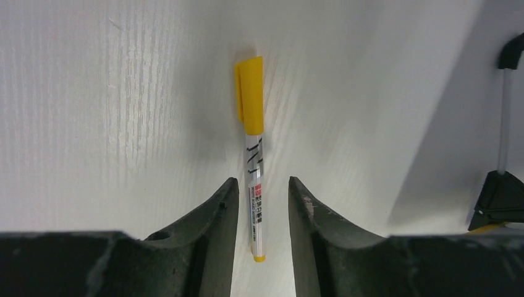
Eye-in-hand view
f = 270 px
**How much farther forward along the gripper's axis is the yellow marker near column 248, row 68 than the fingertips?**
37 mm

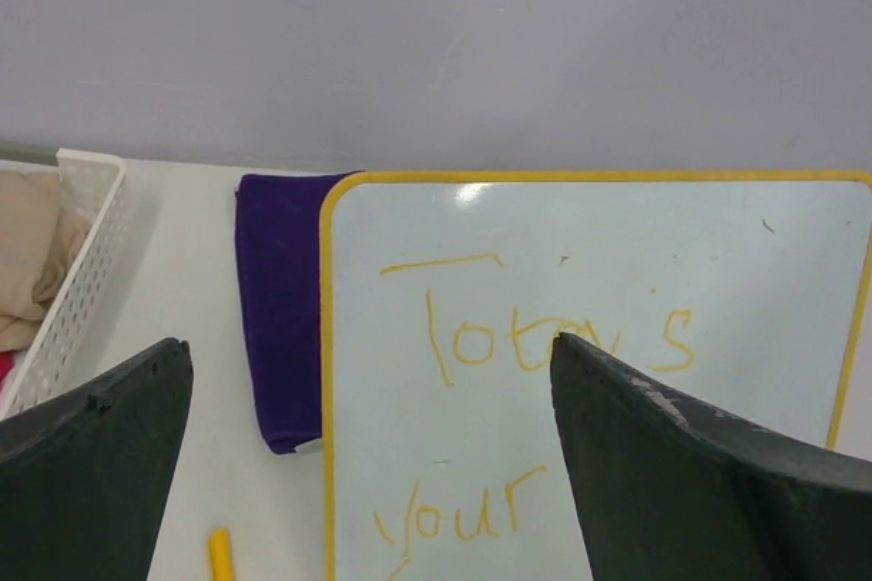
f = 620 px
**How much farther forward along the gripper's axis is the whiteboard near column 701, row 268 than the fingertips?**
153 mm

